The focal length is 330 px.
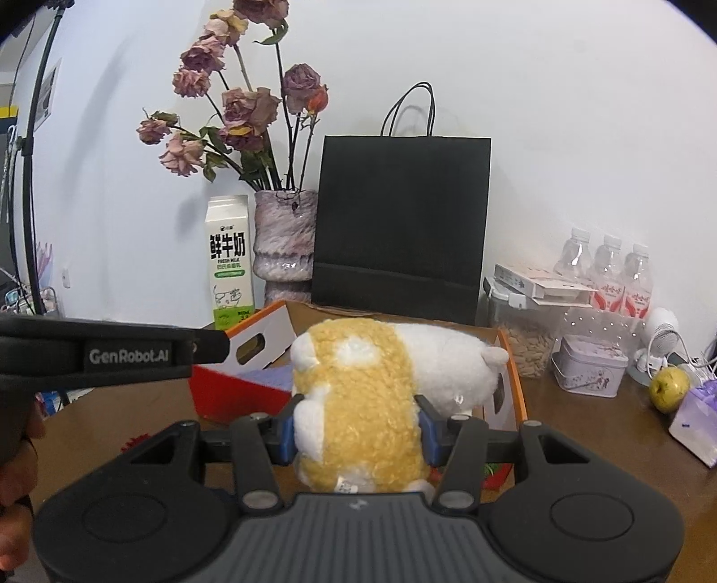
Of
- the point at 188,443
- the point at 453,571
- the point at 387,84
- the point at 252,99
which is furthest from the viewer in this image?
the point at 387,84

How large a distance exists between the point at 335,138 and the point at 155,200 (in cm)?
58.3

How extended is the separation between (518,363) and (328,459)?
1.348 ft

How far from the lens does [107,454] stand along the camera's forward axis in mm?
250

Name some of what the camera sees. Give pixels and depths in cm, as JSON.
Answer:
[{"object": "plush toy", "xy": [372, 386], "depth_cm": 12.2}]

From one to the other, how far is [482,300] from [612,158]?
34.6 centimetres

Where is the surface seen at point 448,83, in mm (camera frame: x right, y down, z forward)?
(148, -402, 438)

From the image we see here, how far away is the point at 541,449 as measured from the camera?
0.07 meters

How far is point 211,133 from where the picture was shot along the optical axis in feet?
1.52

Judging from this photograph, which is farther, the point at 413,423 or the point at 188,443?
the point at 413,423

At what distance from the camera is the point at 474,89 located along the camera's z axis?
1.402 ft

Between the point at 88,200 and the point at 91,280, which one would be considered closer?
the point at 88,200

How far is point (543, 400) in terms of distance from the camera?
0.39m

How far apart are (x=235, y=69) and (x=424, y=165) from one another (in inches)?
20.38

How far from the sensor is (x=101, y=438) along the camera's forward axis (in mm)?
268

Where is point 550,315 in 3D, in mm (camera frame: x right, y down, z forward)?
(260, -11, 401)

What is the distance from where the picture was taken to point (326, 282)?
20.09 inches

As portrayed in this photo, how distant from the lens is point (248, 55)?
1.695 ft
